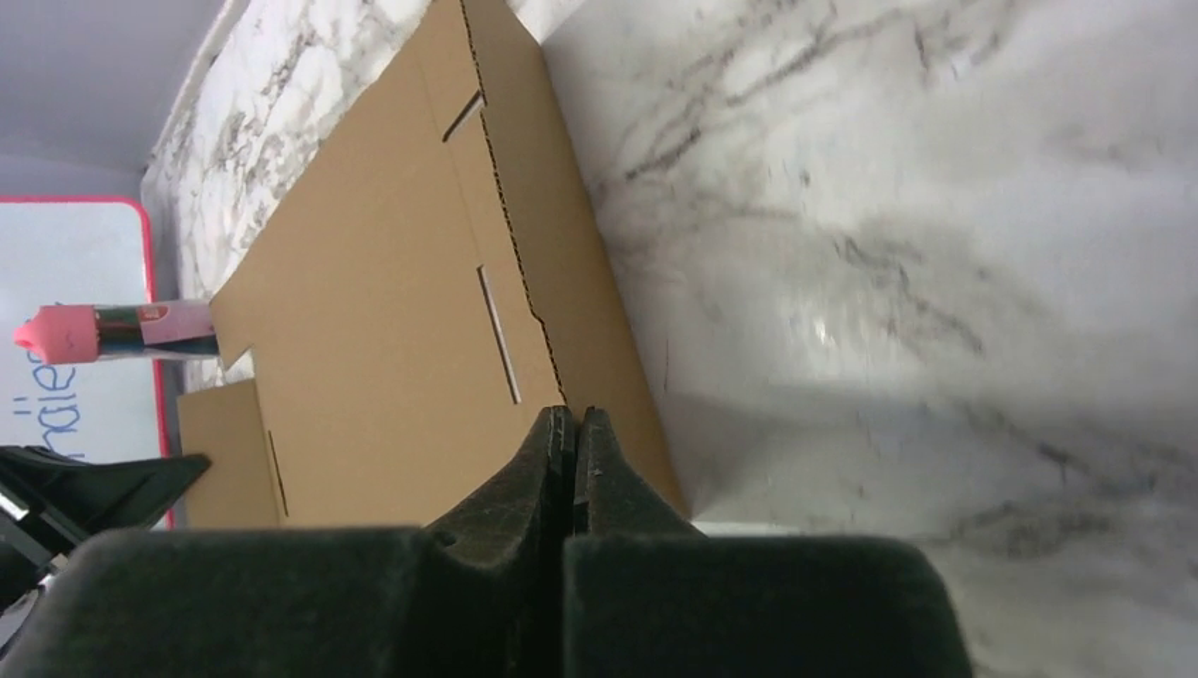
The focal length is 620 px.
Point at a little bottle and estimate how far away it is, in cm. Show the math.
Position in the image: (120, 329)
Endpoints: (114, 306), (116, 357)
Size in the image = √((116 - 114)² + (357 - 306)²) = 51 px
Real size ≈ 3.7 cm
Depth = focal length · real size / size in the image = 620 · 3.7 / 51 = 45.0 cm
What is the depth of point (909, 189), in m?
0.139
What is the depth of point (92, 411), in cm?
62.6
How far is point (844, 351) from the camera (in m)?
0.152
